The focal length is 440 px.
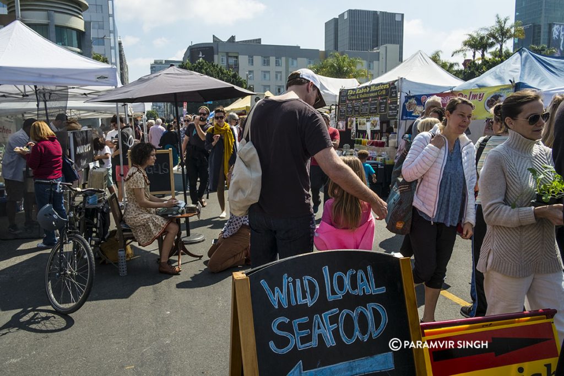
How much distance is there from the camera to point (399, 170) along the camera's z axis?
5.26 m

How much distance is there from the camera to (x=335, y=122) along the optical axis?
1590cm

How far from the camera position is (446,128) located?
11.7 ft

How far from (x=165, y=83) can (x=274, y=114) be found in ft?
13.1

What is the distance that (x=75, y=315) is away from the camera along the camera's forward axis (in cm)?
423

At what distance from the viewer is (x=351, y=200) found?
3205 mm

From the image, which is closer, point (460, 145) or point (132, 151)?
point (460, 145)

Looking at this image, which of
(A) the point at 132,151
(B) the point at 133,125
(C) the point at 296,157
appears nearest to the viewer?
(C) the point at 296,157

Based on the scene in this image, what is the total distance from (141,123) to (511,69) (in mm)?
26180

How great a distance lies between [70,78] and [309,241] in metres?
5.38

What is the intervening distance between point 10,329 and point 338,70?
188 ft

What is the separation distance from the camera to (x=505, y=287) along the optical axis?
8.89ft

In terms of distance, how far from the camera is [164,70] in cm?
682

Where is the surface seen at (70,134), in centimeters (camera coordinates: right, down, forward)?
(-374, -95, 786)

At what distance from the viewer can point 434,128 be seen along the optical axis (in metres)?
3.71

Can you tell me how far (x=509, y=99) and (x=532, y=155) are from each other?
14.9 inches

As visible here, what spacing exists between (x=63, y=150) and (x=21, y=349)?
16.1 feet

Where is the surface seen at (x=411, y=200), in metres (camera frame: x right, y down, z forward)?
(1.08, 0.11, 3.70)

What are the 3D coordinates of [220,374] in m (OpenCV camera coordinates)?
(-0.45, 1.35, 3.23)

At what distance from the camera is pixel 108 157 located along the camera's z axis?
33.8 feet

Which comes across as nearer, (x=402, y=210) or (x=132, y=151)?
(x=402, y=210)

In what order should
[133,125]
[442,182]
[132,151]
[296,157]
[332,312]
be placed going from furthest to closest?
[133,125] → [132,151] → [442,182] → [296,157] → [332,312]

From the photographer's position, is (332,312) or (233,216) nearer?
(332,312)
